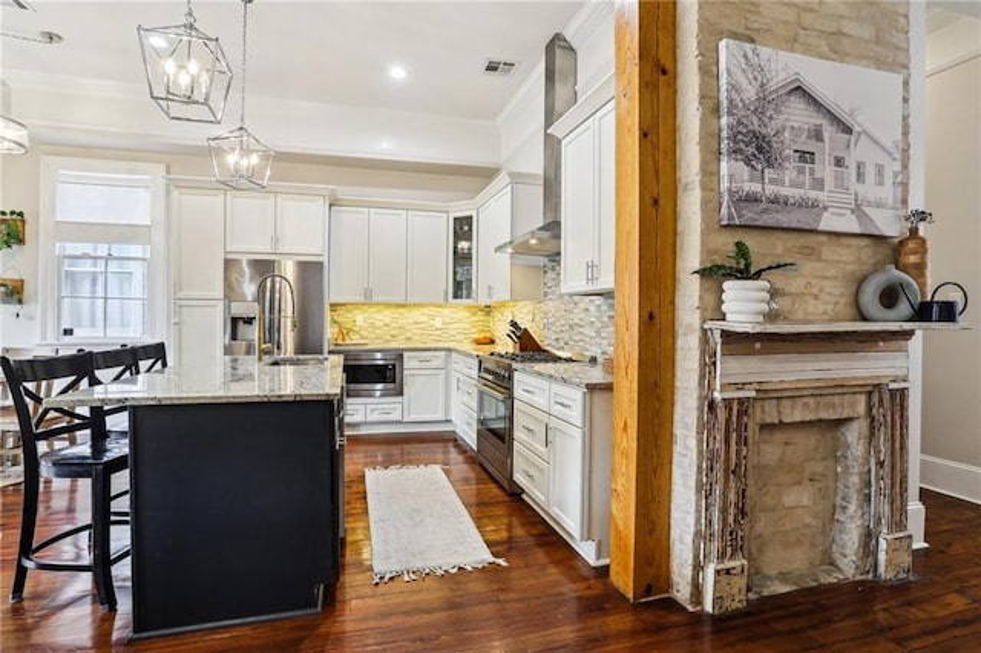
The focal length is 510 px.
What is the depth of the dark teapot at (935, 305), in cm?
236.3
